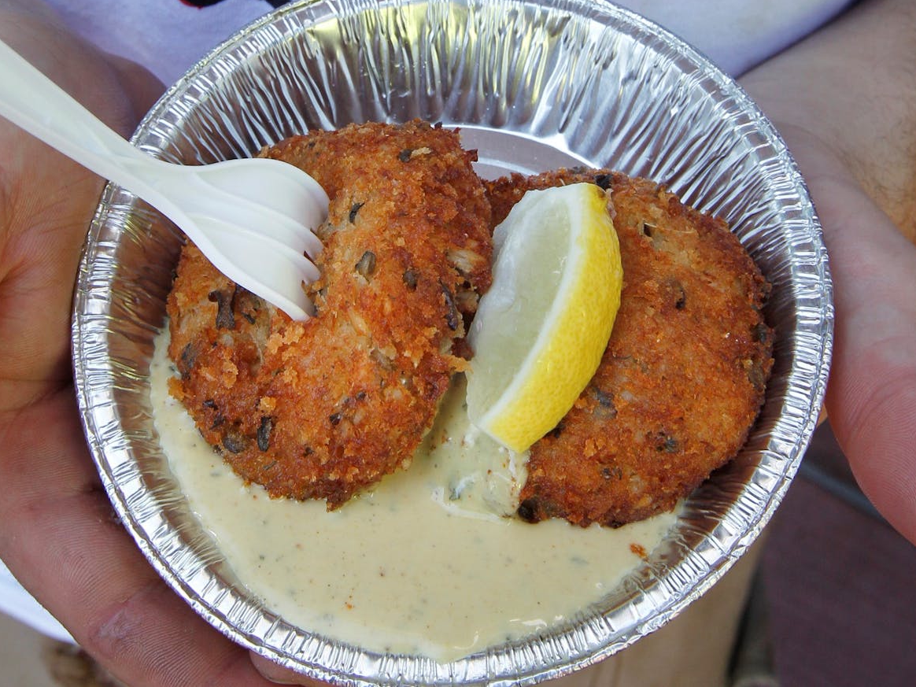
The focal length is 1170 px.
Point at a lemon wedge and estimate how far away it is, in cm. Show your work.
Position in the image: (543, 312)
Endpoints: (505, 445), (581, 182)
Apparent span = √((581 − 505)² + (445 − 182)²) = 274 px
Real span ≈ 5.2 cm
Depth = focal length × real span ÷ apparent span = 1170 × 5.2 ÷ 274 = 22.2 cm
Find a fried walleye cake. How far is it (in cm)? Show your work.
Position in the image: (359, 324)
Endpoints: (245, 478), (456, 132)
Apparent span = √((456 − 245)² + (478 − 132)²) = 405 px
Real span ≈ 8.0 cm
Depth = focal length × real span ÷ apparent span = 1170 × 8.0 ÷ 405 = 23.1 cm
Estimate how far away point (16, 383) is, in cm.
26.0
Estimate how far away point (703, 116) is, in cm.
27.3
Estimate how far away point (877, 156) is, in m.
0.297
